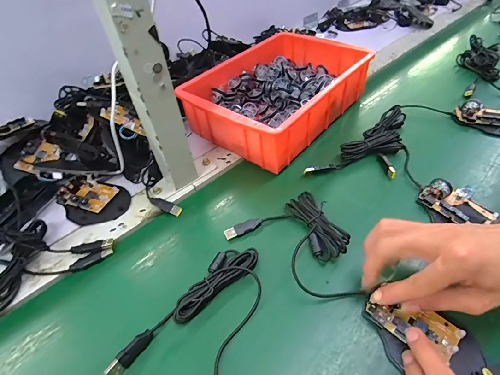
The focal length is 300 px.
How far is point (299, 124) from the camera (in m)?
0.478
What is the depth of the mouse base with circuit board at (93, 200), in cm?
42.0
